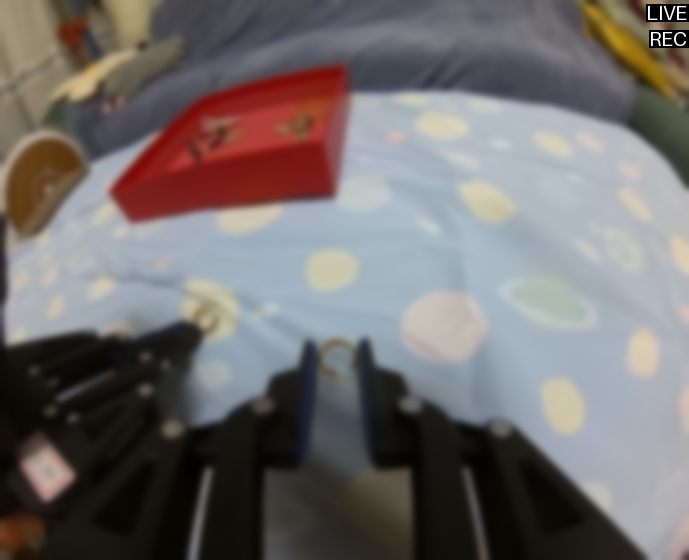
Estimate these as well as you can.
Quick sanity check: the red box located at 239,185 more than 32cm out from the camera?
No

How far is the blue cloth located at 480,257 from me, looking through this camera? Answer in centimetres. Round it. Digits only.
18

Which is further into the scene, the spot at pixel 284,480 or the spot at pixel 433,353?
spot at pixel 433,353

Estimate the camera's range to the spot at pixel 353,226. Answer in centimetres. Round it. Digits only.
21

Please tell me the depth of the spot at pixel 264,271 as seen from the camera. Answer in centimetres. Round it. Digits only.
20

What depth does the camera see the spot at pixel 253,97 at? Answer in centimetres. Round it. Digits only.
37

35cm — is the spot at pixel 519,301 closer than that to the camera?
Yes

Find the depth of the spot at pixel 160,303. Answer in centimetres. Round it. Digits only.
19

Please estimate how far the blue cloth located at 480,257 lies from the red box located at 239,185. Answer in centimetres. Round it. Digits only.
19

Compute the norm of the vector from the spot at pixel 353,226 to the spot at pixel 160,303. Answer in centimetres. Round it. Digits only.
16

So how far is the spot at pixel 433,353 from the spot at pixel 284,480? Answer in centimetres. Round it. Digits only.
10

